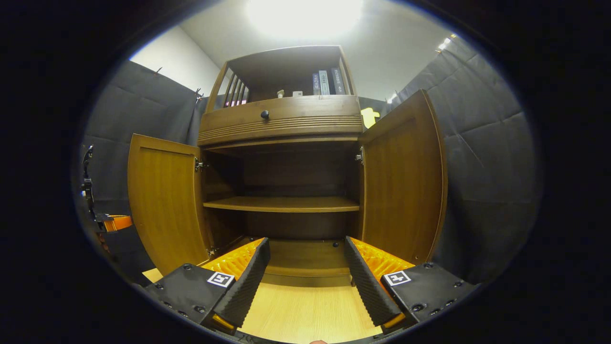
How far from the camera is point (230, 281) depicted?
6.0cm

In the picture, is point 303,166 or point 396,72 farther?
point 396,72

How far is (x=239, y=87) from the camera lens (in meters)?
0.695

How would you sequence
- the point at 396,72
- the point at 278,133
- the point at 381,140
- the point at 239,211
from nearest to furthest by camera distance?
1. the point at 381,140
2. the point at 278,133
3. the point at 239,211
4. the point at 396,72

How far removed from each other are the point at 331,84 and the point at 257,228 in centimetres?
94.9

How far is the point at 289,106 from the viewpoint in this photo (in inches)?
16.83

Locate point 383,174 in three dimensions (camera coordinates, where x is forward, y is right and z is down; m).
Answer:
(0.289, 0.158, -0.003)

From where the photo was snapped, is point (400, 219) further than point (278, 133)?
No

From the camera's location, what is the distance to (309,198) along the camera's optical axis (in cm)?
61.5

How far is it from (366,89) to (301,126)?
142.5 centimetres

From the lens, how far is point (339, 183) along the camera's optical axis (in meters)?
0.760

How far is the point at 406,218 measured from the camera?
0.654 ft

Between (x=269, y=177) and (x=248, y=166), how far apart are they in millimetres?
138

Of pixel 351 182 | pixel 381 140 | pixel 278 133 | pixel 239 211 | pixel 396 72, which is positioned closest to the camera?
pixel 381 140

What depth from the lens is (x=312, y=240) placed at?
2.587 feet

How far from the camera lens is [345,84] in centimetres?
52.1

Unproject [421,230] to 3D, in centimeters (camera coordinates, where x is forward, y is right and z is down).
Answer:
(15.5, 15.7, 8.4)

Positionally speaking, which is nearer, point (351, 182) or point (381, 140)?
point (381, 140)

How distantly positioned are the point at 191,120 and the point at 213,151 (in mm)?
796

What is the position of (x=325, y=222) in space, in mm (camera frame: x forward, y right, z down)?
(798, 101, 288)

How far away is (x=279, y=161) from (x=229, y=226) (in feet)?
1.477

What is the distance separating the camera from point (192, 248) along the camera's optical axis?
372 millimetres

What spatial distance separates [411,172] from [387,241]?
6.59 inches
